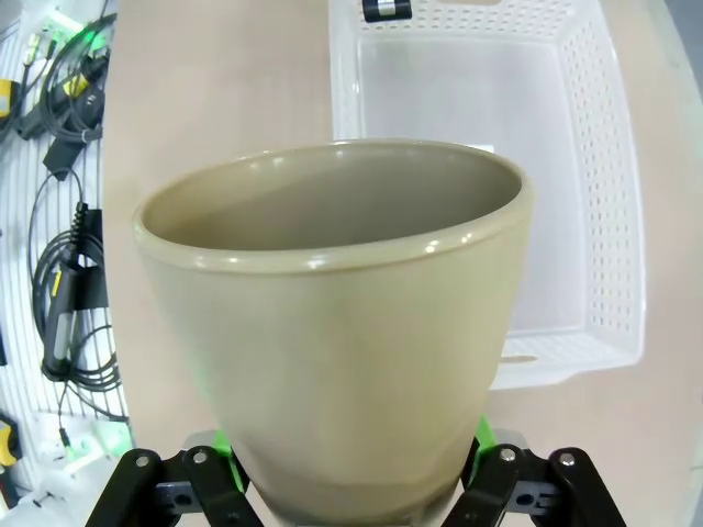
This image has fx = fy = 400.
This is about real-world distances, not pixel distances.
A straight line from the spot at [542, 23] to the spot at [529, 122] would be 9 cm long.
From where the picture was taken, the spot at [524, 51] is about 29 cm away.
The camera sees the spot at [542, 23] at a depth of 27 cm.
